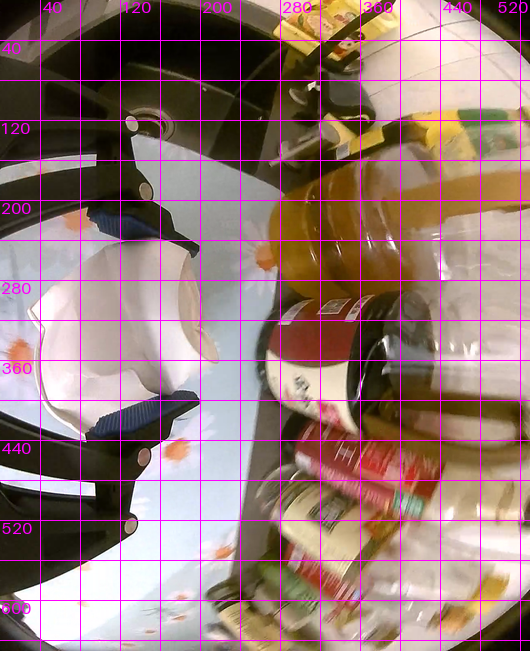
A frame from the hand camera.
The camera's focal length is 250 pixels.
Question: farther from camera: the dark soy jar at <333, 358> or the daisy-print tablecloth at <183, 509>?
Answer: The daisy-print tablecloth

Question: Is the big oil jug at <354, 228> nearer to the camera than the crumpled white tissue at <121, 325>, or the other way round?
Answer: The crumpled white tissue

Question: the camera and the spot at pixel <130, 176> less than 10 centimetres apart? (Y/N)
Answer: Y

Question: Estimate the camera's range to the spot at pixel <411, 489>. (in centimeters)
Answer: 10.9 centimetres

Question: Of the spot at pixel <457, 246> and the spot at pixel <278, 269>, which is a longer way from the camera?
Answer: The spot at pixel <278, 269>

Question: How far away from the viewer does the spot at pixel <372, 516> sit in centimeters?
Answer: 12.5 centimetres

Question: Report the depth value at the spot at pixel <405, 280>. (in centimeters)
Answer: 14.2 centimetres

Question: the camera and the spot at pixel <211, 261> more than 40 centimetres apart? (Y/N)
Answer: N

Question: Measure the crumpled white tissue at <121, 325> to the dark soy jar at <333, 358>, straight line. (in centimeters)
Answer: 11.0 centimetres

